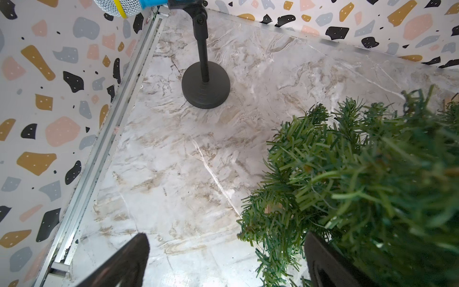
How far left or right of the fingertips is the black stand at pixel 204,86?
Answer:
Left 0.051 m
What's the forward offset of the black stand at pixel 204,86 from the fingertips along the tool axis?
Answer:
0.325 m
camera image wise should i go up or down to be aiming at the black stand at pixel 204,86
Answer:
Up
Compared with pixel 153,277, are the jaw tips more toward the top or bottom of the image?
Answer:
Top
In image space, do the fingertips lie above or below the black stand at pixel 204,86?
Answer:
Below
